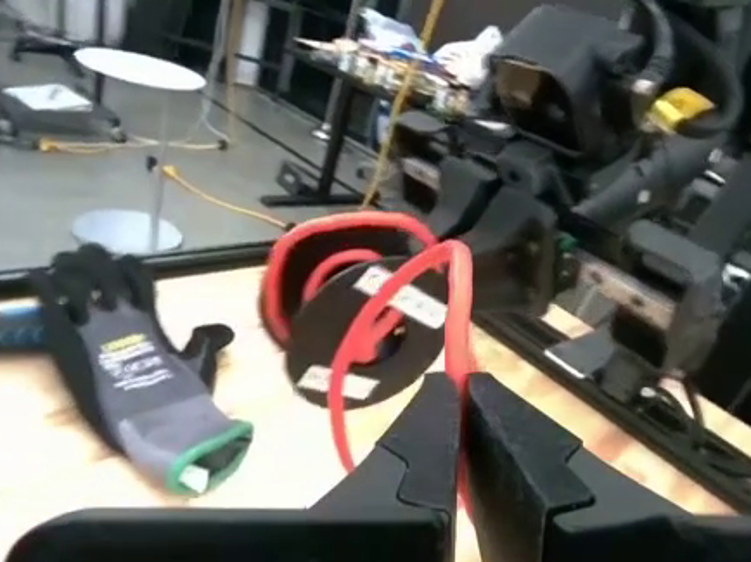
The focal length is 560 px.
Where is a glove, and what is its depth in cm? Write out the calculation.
Location: (141, 383)
Edge pixels: (29, 277), (246, 448)
Size in pixels = √((246 − 29)² + (448 − 277)²) = 276 px
True size ≈ 20.5 cm
Distance from the camera = focal length × true size / size in pixels = 560 × 20.5 / 276 = 41.6 cm
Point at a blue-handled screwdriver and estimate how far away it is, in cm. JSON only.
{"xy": [2, 331], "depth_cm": 39.3}
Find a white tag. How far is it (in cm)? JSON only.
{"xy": [414, 303], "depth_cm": 20.0}
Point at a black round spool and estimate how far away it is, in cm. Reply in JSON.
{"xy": [410, 350], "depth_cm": 20.8}
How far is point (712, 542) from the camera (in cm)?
3.3
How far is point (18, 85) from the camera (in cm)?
319.5
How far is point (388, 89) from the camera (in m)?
2.311
